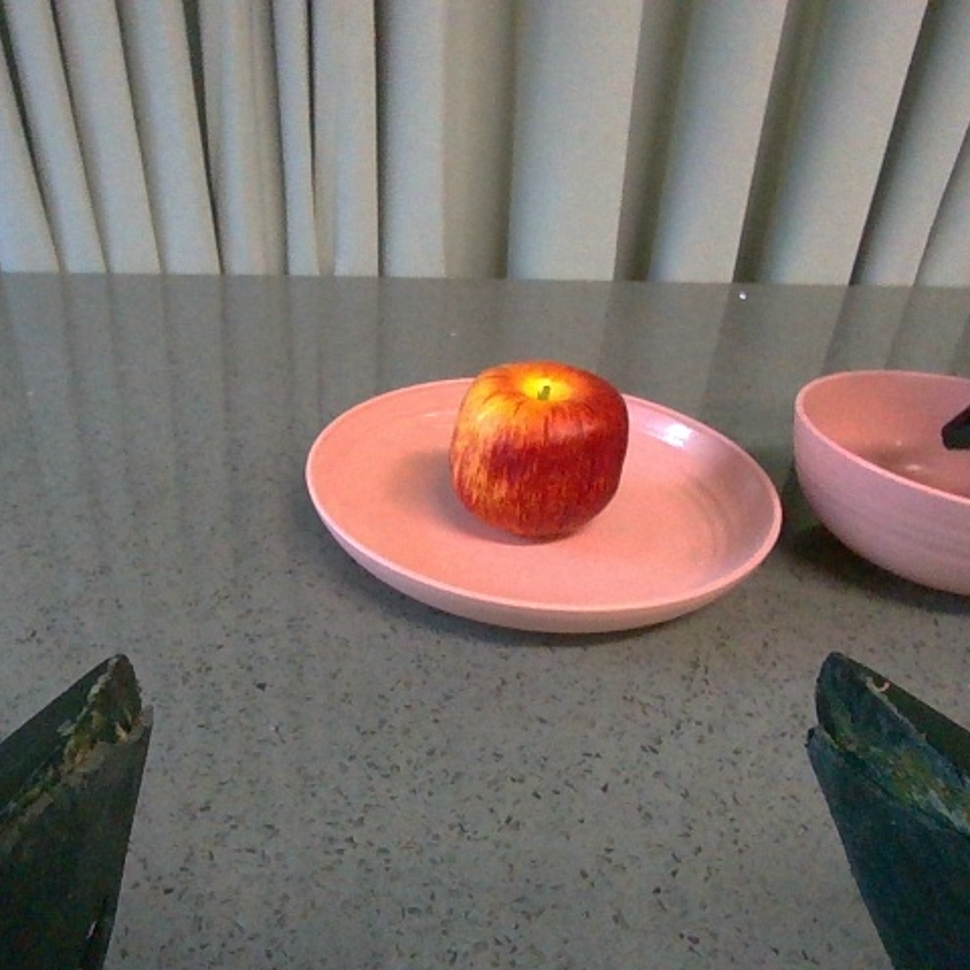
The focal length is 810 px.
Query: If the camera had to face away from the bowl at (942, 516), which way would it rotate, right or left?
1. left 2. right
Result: 1. left
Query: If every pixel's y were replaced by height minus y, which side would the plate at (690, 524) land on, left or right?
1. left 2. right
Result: 2. right
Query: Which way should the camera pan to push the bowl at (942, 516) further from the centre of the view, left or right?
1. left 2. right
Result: 1. left
